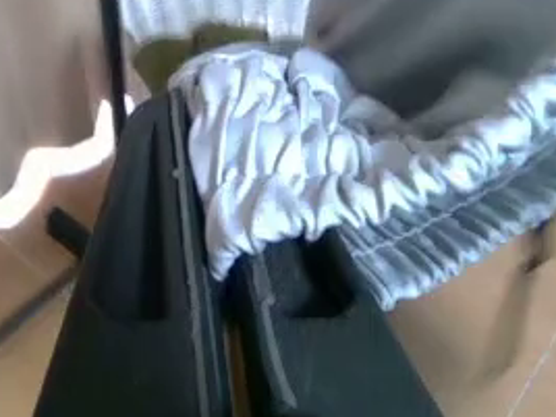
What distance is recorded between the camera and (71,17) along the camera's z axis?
1.004m

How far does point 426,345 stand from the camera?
3.367 ft

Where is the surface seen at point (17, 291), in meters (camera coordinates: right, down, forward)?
(-0.408, 0.133, 1.020)

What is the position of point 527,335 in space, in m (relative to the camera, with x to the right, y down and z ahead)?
(0.347, 0.177, 1.067)

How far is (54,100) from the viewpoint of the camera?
1081mm

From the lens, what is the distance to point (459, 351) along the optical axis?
1029 millimetres

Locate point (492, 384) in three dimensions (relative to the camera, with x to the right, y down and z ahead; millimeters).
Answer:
(280, 235, 1007)

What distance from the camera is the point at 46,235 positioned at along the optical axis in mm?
1091

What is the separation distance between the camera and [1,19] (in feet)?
2.926

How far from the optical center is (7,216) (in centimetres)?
110.2

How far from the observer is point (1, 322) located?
3.223 ft

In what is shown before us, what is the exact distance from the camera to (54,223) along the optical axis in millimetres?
1098
